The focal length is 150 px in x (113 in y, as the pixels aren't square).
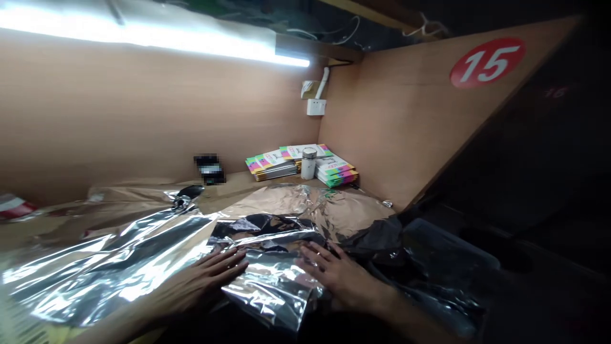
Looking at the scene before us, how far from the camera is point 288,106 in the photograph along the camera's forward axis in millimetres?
673

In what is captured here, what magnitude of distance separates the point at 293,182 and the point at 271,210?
0.704ft

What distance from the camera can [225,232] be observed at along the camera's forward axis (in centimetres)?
41.8

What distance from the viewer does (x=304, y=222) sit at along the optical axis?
460 millimetres

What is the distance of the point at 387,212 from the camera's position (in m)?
0.562

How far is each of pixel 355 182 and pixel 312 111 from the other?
0.485 metres

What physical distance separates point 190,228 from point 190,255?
10.3cm

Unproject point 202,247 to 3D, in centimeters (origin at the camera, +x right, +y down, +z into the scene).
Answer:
(-28.4, 27.1, 39.9)

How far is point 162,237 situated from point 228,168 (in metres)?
0.396

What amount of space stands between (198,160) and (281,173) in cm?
33.8

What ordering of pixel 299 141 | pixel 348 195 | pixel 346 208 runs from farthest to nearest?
1. pixel 299 141
2. pixel 348 195
3. pixel 346 208

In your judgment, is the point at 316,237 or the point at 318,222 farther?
the point at 318,222

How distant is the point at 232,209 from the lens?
20.67 inches

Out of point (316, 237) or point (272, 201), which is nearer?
point (316, 237)

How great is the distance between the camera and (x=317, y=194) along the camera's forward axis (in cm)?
63.2

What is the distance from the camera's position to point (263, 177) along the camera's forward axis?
682mm

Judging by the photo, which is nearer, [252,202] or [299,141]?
[252,202]

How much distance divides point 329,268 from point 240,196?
442mm

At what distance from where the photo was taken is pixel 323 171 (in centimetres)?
66.0

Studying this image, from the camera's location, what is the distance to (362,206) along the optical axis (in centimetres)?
57.3

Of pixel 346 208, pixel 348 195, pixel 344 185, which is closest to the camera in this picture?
pixel 346 208

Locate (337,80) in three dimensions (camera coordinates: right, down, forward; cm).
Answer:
(11.5, -47.8, 59.9)

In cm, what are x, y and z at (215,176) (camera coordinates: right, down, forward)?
(-40.0, 3.2, 63.9)
